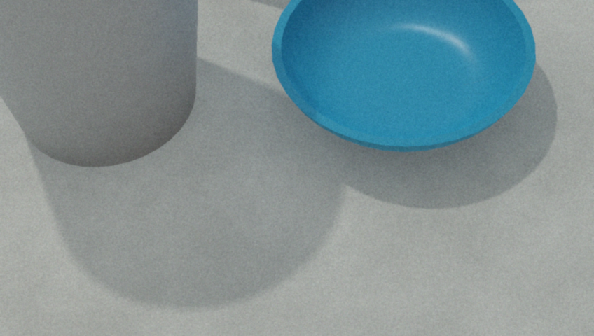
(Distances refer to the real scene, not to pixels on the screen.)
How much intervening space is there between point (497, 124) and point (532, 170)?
0.020 m

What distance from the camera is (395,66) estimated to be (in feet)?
1.109

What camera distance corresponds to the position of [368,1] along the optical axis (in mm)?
349

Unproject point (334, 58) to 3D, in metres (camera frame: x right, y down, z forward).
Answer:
(0.012, -0.036, 0.341)

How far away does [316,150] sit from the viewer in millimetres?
323

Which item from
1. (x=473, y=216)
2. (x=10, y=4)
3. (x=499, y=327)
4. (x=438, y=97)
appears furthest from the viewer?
(x=438, y=97)

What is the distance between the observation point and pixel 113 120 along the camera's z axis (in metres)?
0.302

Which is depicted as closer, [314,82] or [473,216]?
[473,216]

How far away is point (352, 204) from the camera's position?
1.016 ft

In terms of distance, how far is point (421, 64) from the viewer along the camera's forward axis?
0.338 m

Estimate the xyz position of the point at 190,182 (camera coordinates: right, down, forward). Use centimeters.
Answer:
(-3.3, 0.4, 31.7)

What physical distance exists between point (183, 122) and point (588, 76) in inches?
5.23

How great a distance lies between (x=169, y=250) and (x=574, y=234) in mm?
118

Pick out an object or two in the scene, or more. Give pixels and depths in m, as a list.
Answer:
- bowl (403, 67): 0.338 m

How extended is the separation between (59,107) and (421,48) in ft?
0.399

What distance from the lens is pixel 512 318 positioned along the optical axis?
28.4 centimetres

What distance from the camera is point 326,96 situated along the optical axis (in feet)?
1.083
